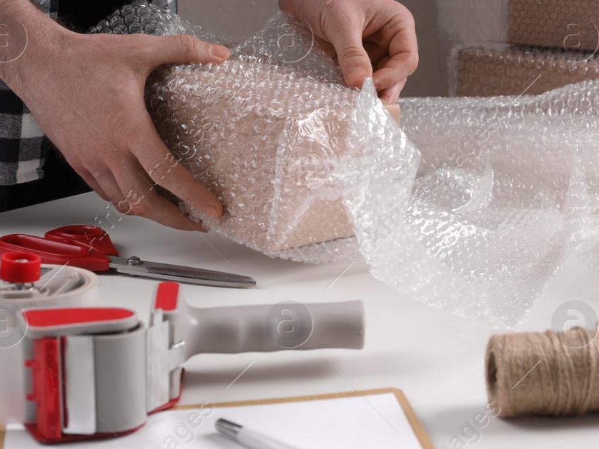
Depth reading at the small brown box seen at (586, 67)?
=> about 1.389 m
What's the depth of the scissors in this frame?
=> about 1.023 m
